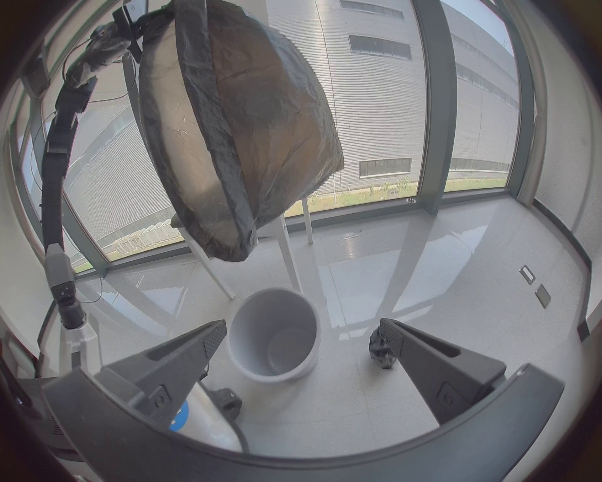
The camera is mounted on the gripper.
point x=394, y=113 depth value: 0.643 m
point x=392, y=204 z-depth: 0.929 m
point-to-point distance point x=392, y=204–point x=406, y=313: 0.684 m
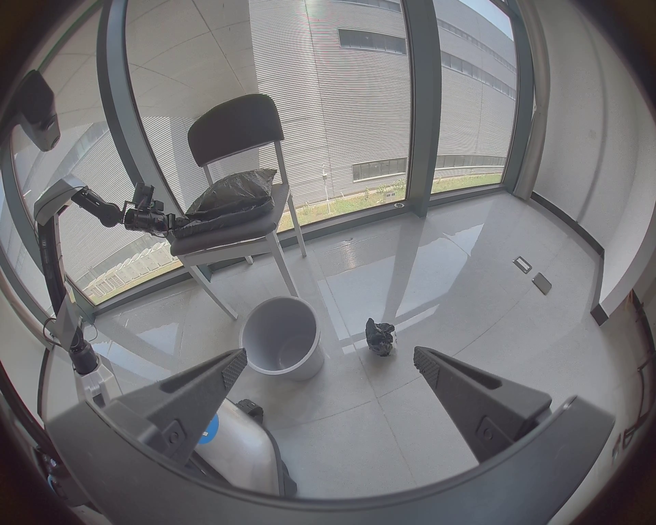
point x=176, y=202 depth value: 0.727 m
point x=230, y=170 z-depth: 0.700 m
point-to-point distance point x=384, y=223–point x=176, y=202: 1.239 m
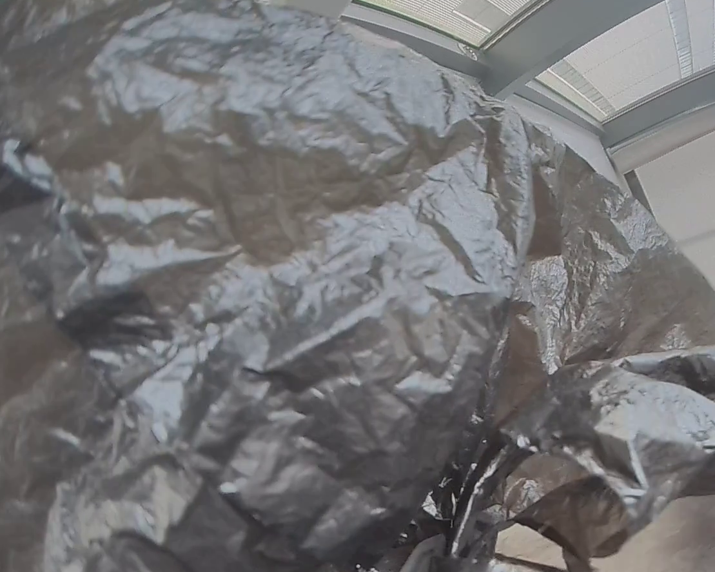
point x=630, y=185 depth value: 1.842 m
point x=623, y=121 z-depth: 1.571 m
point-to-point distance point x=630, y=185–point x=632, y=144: 0.389 m
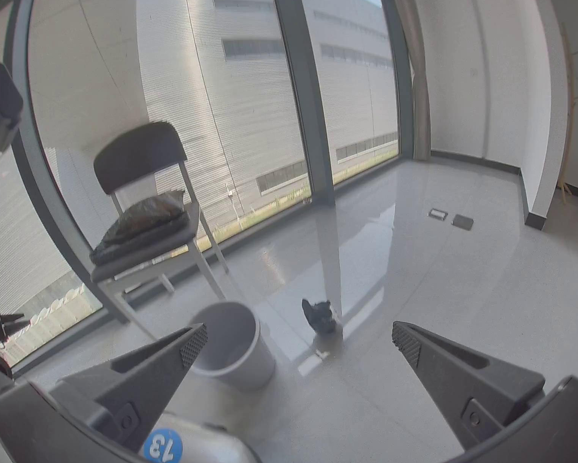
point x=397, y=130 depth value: 1.852 m
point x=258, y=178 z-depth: 1.177 m
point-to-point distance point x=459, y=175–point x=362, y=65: 1.333 m
